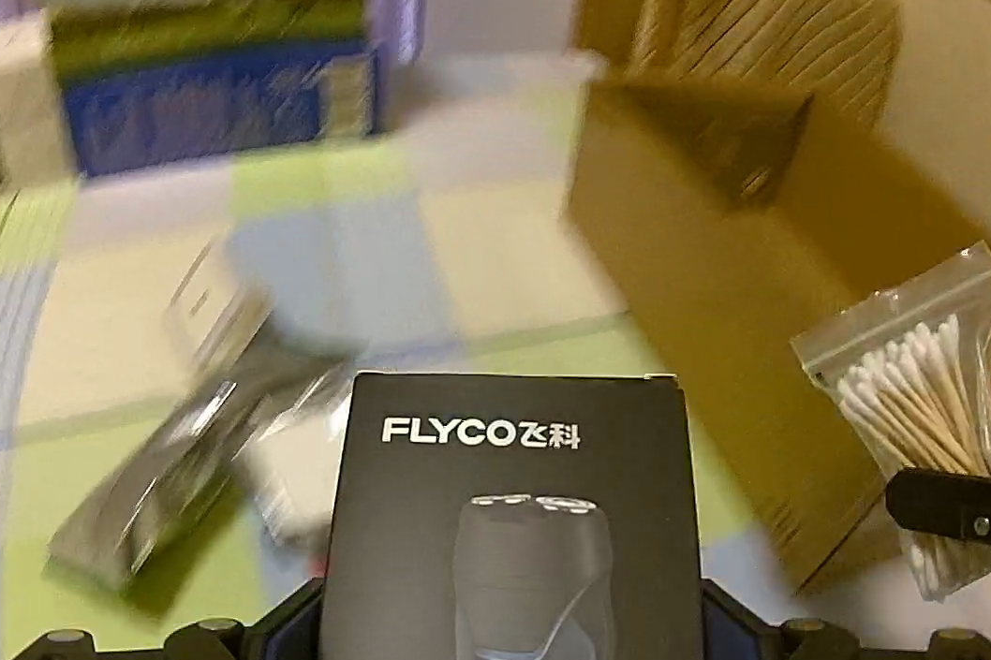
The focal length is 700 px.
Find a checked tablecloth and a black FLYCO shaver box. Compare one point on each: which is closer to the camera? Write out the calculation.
Checked tablecloth: pixel (94, 315), depth ≈ 42.4 cm
Black FLYCO shaver box: pixel (510, 577), depth ≈ 13.4 cm
Comparison: 13.4 < 42.4
Answer: black FLYCO shaver box
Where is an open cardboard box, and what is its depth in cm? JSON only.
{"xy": [768, 277], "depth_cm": 31.2}
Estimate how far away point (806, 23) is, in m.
0.77
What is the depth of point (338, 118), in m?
0.56
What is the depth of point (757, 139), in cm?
52.1
